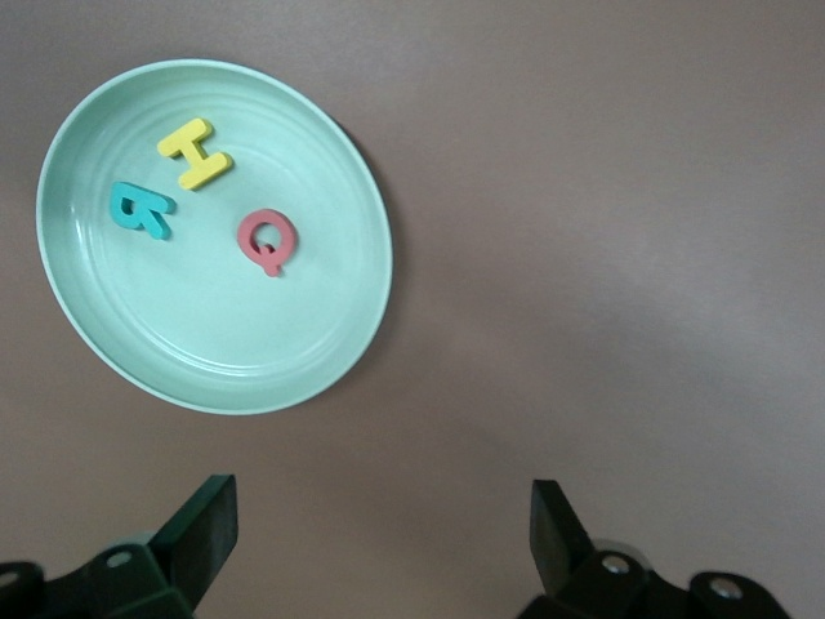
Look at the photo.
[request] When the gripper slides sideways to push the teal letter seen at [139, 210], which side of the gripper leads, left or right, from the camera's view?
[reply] Left
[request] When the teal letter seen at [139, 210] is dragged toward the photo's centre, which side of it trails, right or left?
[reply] Left
